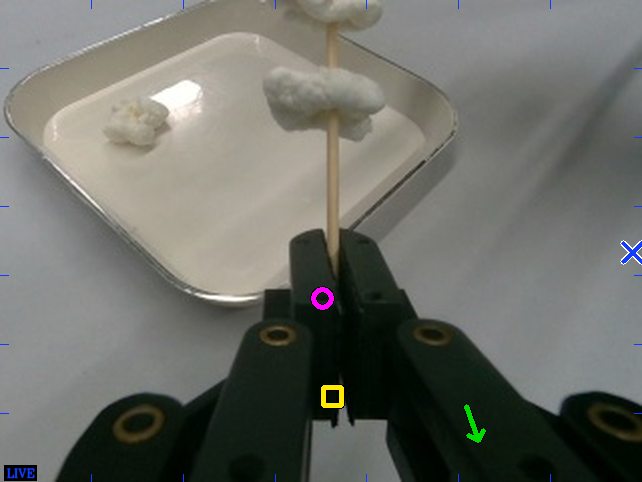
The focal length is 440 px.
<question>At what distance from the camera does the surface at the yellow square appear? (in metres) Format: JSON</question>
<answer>{"value_m": 0.078}</answer>
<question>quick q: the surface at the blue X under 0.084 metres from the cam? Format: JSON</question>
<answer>{"value": false}</answer>
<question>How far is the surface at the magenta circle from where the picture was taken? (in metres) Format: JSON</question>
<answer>{"value_m": 0.080}</answer>
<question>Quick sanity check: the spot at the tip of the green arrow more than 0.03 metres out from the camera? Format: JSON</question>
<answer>{"value": true}</answer>
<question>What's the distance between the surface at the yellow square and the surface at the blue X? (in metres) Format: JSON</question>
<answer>{"value_m": 0.167}</answer>
